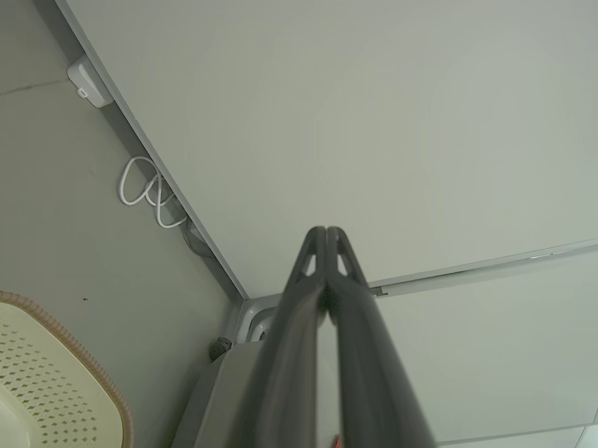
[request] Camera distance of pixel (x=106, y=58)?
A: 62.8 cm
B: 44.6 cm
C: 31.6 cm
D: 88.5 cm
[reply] A
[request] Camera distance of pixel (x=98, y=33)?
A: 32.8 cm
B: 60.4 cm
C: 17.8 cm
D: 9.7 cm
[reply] B
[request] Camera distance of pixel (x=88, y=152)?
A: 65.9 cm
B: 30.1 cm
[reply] A
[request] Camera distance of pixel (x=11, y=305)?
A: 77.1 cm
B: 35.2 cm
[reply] B
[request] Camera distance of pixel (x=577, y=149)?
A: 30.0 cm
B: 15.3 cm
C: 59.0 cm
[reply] C
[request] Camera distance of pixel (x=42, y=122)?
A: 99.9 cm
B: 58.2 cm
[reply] B
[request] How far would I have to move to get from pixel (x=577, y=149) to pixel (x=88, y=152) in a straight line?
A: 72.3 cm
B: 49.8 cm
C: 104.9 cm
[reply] C
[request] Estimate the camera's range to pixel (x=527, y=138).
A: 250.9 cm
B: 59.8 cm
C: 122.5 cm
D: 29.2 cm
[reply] B
